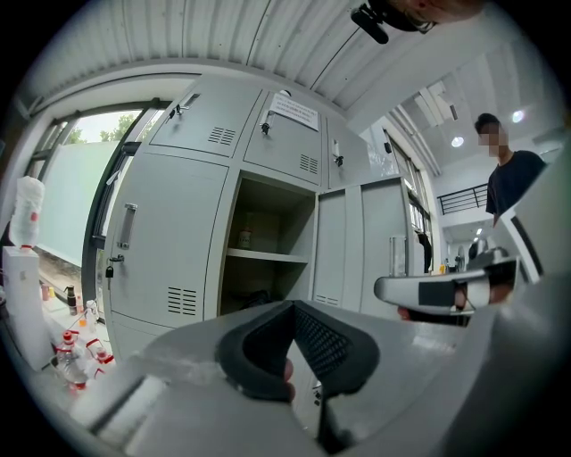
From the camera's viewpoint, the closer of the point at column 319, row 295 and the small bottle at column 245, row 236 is the point at column 319, row 295.
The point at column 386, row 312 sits 223 millimetres from the camera.
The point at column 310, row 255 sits 424 millimetres from the camera.
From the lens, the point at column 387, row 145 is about 1707 millimetres away.
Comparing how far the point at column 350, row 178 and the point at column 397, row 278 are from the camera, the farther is the point at column 350, row 178.
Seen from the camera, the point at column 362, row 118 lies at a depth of 1080 millimetres.
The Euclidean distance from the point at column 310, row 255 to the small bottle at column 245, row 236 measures 344 millimetres.
